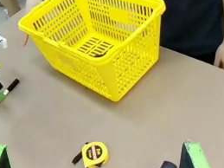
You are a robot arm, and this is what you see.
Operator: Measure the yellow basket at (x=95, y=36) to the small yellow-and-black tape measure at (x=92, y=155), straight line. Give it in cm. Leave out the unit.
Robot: 44.8
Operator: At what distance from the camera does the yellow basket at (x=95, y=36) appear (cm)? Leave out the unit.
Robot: 101.9
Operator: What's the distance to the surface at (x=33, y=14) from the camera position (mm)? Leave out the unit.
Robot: 867
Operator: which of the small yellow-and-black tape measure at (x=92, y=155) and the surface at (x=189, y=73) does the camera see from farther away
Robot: surface at (x=189, y=73)
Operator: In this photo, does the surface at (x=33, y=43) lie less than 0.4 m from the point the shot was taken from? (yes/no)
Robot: no
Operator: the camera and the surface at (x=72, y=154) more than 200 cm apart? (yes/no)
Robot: no
